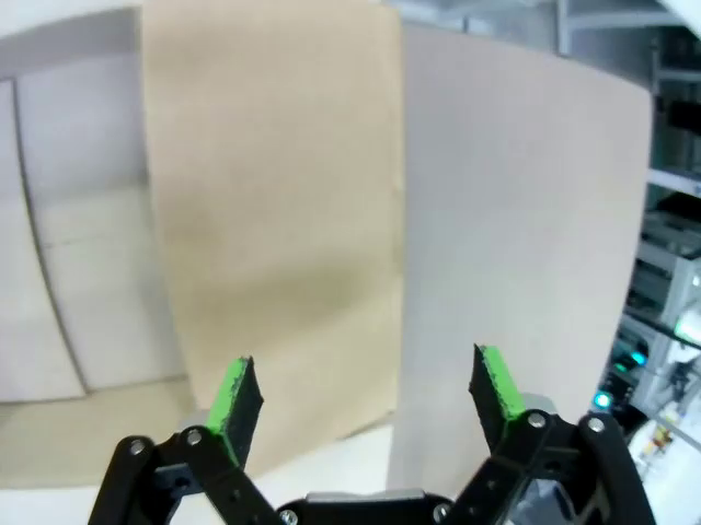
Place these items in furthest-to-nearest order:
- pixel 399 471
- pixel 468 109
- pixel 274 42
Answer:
pixel 399 471 > pixel 468 109 > pixel 274 42

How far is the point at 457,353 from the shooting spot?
16.01 inches

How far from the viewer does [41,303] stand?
0.734 feet

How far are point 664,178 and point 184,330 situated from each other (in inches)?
60.53

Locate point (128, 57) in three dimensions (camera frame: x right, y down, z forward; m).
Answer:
(-0.143, -0.138, 0.203)

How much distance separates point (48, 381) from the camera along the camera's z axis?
0.241 metres

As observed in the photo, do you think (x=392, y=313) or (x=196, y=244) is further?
(x=392, y=313)

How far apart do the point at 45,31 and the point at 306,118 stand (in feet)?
0.683

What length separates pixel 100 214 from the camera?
0.231 meters

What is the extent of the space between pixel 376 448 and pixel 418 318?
145mm

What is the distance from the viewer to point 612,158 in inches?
16.09

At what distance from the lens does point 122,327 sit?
261 mm

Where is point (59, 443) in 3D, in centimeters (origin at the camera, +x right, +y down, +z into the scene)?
(-21.1, 12.5, 21.5)

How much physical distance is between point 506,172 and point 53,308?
401 millimetres

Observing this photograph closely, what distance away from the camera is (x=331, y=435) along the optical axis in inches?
8.87

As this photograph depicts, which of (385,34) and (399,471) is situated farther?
(399,471)

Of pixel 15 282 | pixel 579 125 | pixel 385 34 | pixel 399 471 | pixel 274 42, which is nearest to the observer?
pixel 274 42

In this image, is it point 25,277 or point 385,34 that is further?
point 25,277

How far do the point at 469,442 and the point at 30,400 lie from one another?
49.6 centimetres

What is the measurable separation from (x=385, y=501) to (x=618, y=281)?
568 mm

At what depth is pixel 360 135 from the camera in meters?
0.167

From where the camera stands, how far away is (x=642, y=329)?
120.3 centimetres

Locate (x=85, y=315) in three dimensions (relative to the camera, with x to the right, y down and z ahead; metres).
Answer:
(-0.194, 0.032, 0.246)
